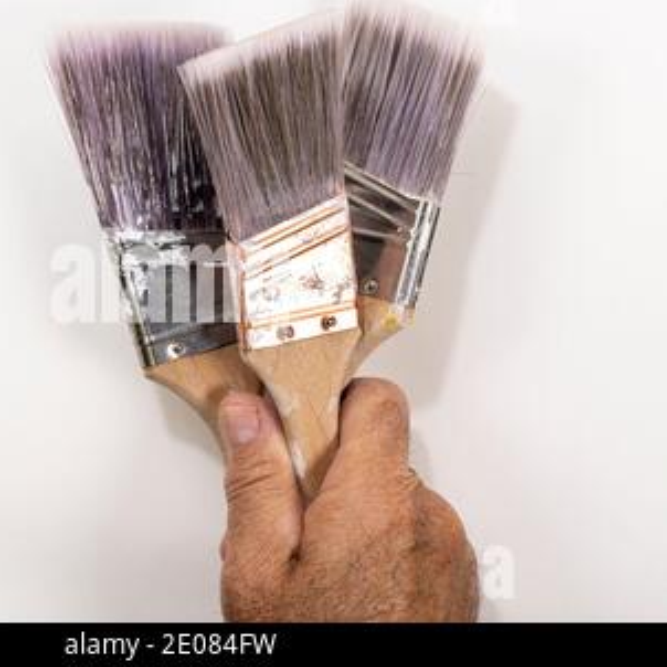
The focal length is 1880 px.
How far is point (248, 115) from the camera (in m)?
0.753
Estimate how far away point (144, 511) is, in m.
0.856
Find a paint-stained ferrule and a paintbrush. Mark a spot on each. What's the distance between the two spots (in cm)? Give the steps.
Paint-stained ferrule: at (297, 279), depth ≈ 75.8 cm
Paintbrush: at (283, 217), depth ≈ 75.9 cm
Difference in the image plane ≈ 2.6 cm
Depth difference = 75.9 − 75.8 = 0.1 cm
Distance = √(difference in the image plane² + depth difference²) = √(2.6² + 0.1²) = 2.6 cm
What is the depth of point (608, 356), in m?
0.843
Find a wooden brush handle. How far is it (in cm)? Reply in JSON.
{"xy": [308, 396], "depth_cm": 77.8}
